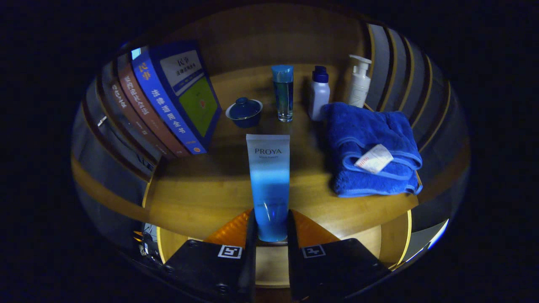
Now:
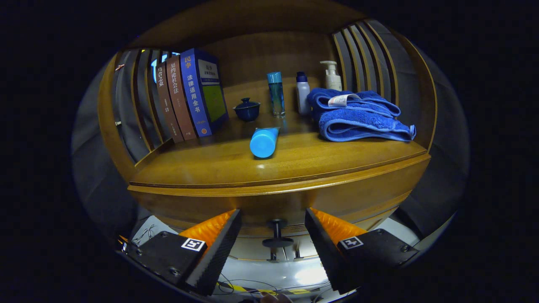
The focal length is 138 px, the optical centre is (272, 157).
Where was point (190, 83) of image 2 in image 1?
[159, 101]
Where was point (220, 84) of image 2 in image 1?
[206, 74]
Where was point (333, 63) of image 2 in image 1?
[367, 61]
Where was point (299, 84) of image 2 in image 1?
[316, 84]
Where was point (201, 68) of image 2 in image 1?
[170, 70]
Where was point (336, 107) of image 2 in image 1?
[361, 171]
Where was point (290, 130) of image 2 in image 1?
[300, 164]
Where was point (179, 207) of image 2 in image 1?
hidden
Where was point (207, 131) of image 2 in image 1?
[200, 149]
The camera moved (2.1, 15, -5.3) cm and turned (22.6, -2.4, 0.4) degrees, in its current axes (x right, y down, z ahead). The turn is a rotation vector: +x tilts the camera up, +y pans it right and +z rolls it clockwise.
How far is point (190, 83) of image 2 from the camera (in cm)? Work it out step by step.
Match in image 1: (159, 101)
Lens distortion: too large to triangulate
Depth ~ 21.9 cm
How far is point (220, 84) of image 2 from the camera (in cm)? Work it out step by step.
Match in image 1: (206, 74)
Lens distortion: too large to triangulate
Depth ~ 35.5 cm
